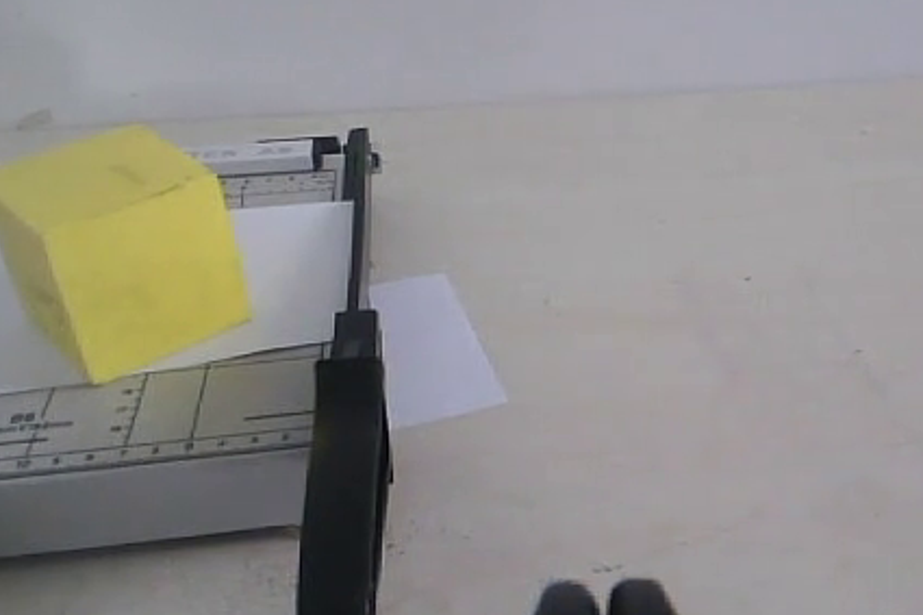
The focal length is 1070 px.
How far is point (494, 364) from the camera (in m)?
0.452
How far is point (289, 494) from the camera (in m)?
0.359
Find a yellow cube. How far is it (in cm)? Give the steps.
Position in the image: (114, 222)
Opposite edges: (79, 141), (164, 355)
Apparent span = sqrt((164 - 79)^2 + (355 - 141)^2) = 230 px
True span ≈ 8.3 cm
Depth = focal length * true span / apparent span = 1070 * 8.3 / 230 = 38.6 cm
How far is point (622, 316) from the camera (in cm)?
48.1
